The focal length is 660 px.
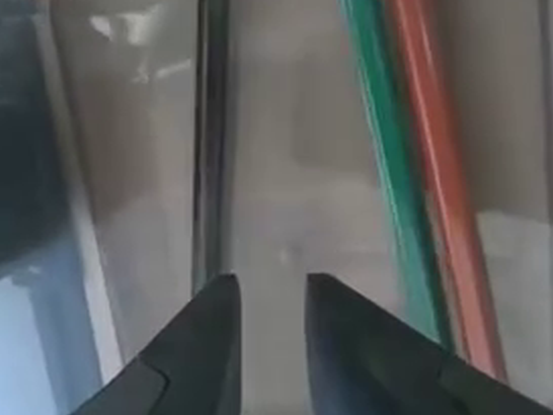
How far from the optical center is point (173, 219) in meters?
0.168

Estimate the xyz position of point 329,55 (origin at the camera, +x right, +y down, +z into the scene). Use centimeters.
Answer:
(1.1, -3.3, 14.5)

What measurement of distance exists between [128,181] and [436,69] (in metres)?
0.081

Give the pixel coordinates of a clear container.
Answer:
(511, 39)

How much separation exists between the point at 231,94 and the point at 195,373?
0.095 metres

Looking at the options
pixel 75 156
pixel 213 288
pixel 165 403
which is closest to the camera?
pixel 165 403

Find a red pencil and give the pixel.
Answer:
(430, 120)

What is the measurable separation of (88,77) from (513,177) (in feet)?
0.336

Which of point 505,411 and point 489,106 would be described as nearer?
point 505,411

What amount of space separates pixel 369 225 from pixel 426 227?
0.014m

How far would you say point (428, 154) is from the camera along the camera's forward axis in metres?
0.142

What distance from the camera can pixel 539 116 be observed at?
0.139 meters

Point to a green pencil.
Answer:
(375, 120)

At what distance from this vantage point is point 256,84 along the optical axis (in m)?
0.152

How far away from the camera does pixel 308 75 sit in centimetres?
14.8

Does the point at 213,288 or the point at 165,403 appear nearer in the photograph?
the point at 165,403

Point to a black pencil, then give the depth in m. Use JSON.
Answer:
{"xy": [211, 100], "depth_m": 0.154}

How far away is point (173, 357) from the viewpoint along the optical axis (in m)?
0.073

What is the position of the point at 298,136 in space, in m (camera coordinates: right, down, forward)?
(0.005, -0.016, 0.154)

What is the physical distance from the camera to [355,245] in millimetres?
158

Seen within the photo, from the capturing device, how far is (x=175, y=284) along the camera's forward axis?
0.174m
